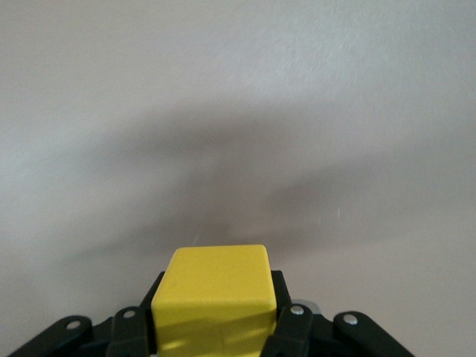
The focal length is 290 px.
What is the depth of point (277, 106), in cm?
20.4
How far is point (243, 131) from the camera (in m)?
0.210
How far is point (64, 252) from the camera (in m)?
0.243
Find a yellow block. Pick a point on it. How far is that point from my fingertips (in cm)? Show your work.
Where the fingertips would meet: at (220, 284), depth ≈ 16.4 cm
Yellow block: at (213, 301), depth ≈ 11.8 cm
Ahead = object depth − fingertip depth = 11.8 − 16.4 = -4.6 cm
Right of the fingertips ≈ 0.0 cm
Down from the fingertips ≈ -0.9 cm
Distance = √(ahead² + right² + down²) = √((-4.6)² + 0.0² + (-0.9)²) = 4.7 cm
